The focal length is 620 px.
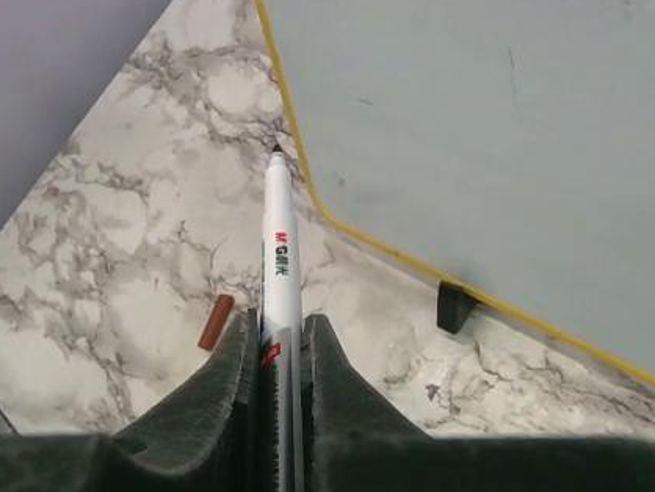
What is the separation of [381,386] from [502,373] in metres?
0.07

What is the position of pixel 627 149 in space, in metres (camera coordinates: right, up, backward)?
(0.107, 0.035, -0.221)

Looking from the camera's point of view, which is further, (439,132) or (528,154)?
(439,132)

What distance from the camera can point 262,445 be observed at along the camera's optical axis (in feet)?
0.35

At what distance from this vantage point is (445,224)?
0.33 metres

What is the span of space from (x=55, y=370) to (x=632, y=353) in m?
0.44

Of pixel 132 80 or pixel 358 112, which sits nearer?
pixel 358 112

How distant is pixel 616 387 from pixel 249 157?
329mm

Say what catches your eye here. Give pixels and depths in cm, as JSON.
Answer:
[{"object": "white marker", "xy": [279, 245], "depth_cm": 16.1}]

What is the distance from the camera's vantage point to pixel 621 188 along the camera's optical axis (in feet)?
0.76

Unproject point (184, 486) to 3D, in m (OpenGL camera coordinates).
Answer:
(-0.012, -0.021, -0.052)

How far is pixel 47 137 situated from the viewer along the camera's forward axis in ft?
2.30

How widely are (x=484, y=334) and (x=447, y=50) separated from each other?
168mm

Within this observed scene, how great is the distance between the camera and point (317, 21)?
0.30 metres

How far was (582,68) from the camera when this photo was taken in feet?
0.70

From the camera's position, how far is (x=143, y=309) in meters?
0.49

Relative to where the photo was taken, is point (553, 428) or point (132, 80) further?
point (132, 80)

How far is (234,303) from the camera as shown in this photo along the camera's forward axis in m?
0.45
